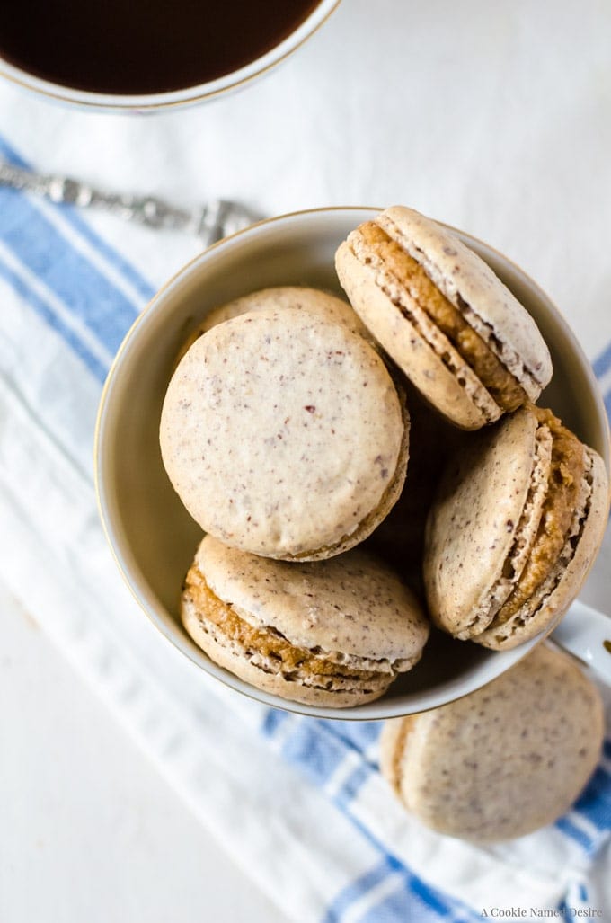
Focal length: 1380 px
Question: what length is the macaron filling at (549, 527)
Tell me briefly.
Answer: Best guess, 1.6 inches.

Question: how wide the macaron at (285, 435) is? Tell me briefly.
Answer: 1.8 inches or so.

Question: Guess how far the macaron filling at (549, 527) is from the lens. Tell me briefly.
Answer: The camera is 9.7 inches from the macaron filling at (549, 527).

